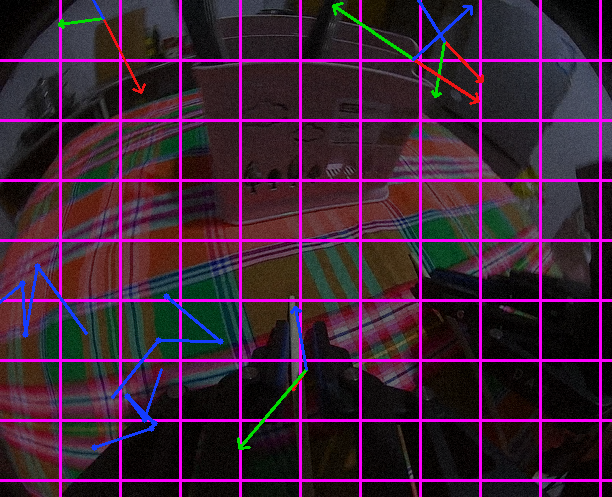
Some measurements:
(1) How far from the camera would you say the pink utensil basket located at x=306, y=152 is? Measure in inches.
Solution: 5.2 inches.
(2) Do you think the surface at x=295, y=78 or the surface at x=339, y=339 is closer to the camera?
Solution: The surface at x=295, y=78.
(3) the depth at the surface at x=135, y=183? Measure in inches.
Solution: 6.5 inches.
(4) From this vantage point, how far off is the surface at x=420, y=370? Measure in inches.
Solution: 4.7 inches.
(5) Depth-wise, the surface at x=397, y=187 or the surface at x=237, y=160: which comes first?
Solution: The surface at x=237, y=160.
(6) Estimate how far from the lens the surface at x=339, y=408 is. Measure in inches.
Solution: 2.6 inches.
